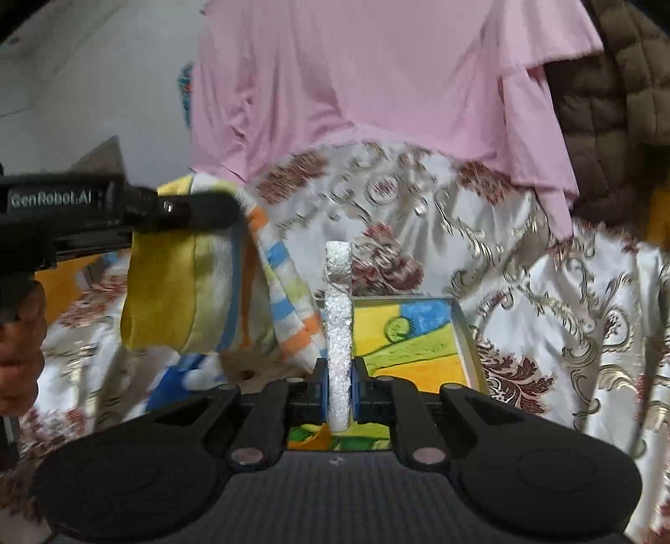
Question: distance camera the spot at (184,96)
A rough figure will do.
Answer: roughly 94 cm

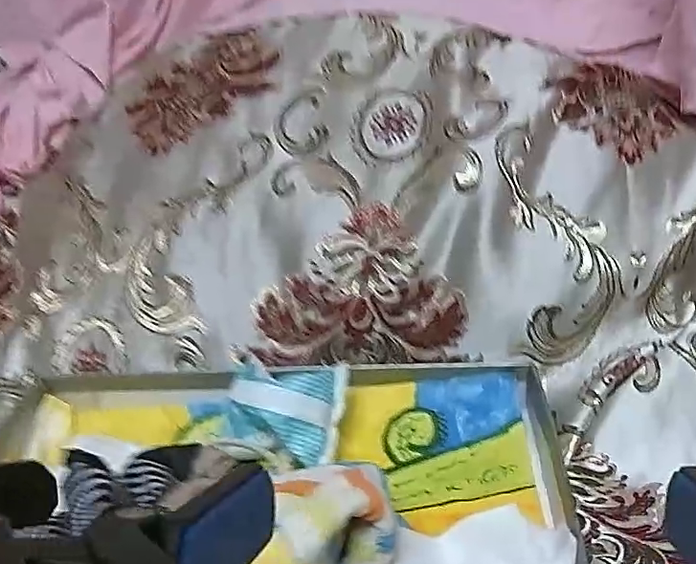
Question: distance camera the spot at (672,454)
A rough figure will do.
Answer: roughly 39 cm

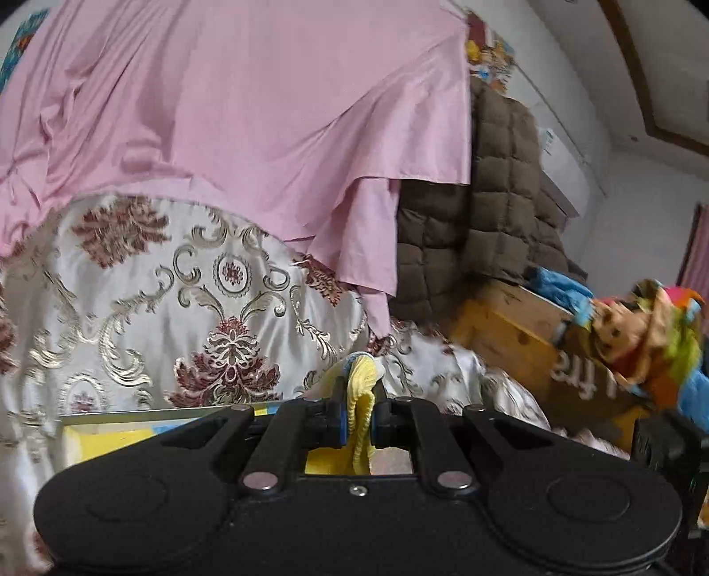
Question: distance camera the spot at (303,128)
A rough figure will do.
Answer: roughly 80 cm

